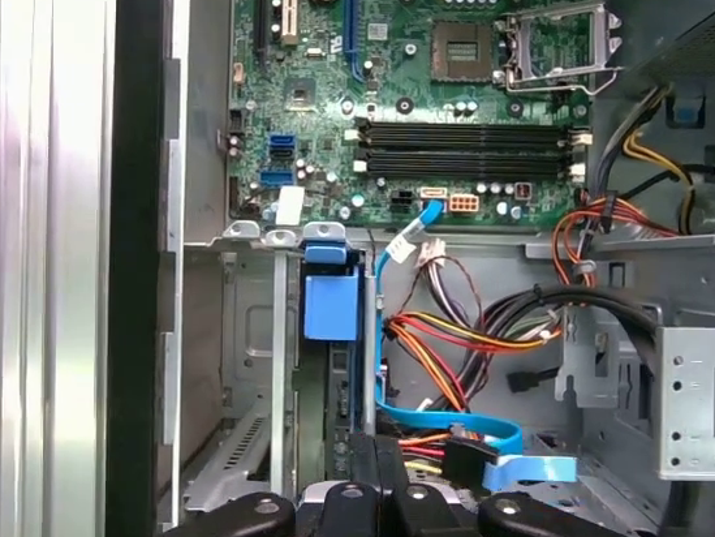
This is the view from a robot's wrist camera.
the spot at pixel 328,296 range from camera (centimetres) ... 21.1
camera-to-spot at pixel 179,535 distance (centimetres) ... 9.5
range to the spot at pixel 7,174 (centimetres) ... 36.9
